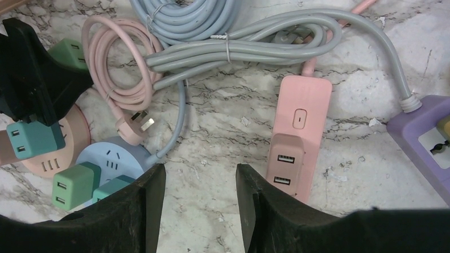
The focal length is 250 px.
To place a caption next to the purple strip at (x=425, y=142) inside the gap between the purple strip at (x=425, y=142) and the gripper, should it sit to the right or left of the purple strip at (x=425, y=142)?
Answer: Left.
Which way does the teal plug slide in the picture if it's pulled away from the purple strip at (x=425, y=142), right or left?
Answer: Left.
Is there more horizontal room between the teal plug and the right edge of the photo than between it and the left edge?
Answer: Yes.
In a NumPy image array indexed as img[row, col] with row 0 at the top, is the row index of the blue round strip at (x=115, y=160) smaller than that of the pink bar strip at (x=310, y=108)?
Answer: No.
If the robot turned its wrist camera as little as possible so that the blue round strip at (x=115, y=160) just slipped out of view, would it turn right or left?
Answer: Right.
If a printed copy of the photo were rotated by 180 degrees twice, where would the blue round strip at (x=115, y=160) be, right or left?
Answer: Left.
